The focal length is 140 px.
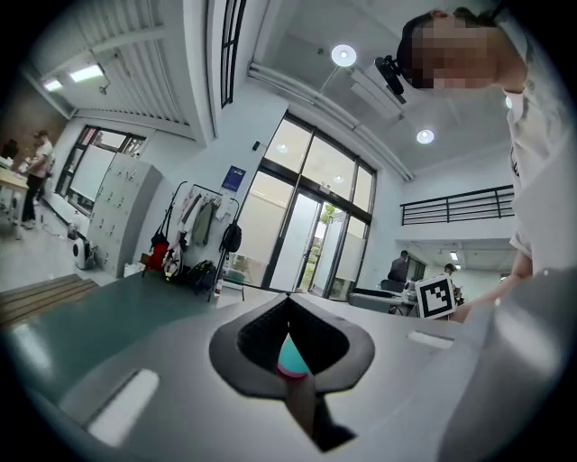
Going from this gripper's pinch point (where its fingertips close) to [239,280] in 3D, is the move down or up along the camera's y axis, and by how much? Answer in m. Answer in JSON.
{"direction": "down", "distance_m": 0.970}

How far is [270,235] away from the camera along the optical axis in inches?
107.79

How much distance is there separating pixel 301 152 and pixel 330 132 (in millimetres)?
1253

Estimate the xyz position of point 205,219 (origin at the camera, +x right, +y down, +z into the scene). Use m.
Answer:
(-1.127, -0.117, 1.669)

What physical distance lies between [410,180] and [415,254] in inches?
117.30

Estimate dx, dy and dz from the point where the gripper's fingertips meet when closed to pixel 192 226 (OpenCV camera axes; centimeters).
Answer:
(-126.1, -8.4, 145.2)

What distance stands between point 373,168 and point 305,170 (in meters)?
2.764

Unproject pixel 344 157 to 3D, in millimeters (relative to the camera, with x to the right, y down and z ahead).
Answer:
(1648, -2091, 3589)

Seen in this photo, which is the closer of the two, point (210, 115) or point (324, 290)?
point (210, 115)

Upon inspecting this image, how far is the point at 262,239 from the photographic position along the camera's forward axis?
2.681m

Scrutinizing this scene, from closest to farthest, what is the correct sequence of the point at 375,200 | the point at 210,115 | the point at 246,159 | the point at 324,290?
1. the point at 210,115
2. the point at 246,159
3. the point at 324,290
4. the point at 375,200

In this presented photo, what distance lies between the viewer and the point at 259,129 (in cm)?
242.4

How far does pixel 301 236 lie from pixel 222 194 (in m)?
1.816

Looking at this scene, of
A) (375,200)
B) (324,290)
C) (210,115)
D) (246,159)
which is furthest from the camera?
(375,200)

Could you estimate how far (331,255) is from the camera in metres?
3.349

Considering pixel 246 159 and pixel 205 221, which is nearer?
pixel 205 221

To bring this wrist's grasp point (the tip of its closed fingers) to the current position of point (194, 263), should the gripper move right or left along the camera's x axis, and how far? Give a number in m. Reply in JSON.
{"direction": "left", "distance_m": 1.543}

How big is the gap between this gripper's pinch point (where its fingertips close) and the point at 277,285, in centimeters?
289.9

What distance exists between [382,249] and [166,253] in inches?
192.47

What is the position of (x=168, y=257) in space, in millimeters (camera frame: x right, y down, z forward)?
(-1633, 397, 1472)

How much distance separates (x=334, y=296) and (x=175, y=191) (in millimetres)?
4150

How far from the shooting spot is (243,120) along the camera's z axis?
7.547ft

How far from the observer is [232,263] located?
2.472 metres

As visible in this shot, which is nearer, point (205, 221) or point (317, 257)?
point (205, 221)

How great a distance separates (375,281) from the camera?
337.2 centimetres

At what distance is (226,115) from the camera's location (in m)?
2.169

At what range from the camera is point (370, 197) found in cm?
386.5
